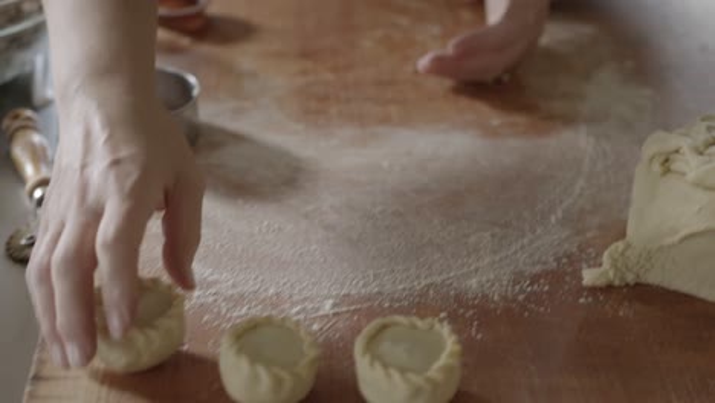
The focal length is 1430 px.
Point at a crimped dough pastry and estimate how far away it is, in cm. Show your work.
Position in the image: (145, 330)
Endpoints: (107, 368), (179, 293)
Span in pixels = √((179 - 107)² + (368 - 293)²) = 104 px
True span ≈ 6.3 cm
Distance = focal length × true span / span in pixels = 1430 × 6.3 / 104 = 86.6 cm
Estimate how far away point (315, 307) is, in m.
0.943
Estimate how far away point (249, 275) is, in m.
0.973
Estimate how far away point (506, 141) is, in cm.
113.8
